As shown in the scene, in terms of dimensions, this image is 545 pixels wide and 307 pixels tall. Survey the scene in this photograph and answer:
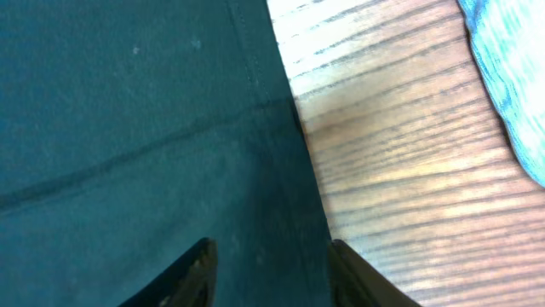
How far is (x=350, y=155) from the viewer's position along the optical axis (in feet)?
0.47

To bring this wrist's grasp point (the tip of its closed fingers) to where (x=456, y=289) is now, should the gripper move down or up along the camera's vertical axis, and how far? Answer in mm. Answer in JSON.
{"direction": "down", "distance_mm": 41}

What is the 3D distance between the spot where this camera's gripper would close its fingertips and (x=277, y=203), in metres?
0.06

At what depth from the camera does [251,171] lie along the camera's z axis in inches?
5.95

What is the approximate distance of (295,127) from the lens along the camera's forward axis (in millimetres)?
145

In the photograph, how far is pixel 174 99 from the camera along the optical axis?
14.9cm

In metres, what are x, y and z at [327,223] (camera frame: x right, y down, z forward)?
(0.032, 0.039, 0.153)

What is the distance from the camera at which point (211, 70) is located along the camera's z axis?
0.14 metres

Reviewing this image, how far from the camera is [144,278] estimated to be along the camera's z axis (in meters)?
0.17

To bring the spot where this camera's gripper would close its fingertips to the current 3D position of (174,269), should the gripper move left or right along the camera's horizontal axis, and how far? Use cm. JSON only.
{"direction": "left", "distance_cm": 2.4}

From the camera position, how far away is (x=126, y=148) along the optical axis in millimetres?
156

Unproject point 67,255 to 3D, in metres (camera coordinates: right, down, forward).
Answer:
(-0.128, 0.065, 0.173)

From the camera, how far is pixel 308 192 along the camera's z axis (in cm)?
15.1

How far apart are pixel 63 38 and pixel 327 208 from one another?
0.560ft

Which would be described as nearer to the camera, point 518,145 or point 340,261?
point 340,261

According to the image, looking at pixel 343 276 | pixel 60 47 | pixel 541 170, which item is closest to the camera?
pixel 343 276

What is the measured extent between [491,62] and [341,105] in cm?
6.8

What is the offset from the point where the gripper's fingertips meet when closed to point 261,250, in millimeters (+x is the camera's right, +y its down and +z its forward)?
(-5, 22, 65)

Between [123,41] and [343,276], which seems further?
[123,41]

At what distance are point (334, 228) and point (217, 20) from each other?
12.6cm

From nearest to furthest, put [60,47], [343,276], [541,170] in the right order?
[343,276] < [541,170] < [60,47]

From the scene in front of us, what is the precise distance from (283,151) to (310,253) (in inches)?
2.40

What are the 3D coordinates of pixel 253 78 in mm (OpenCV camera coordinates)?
(-9, -38, 143)

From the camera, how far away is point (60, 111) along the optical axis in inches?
6.15

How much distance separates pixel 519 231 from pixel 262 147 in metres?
0.14

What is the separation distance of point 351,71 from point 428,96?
0.04 m
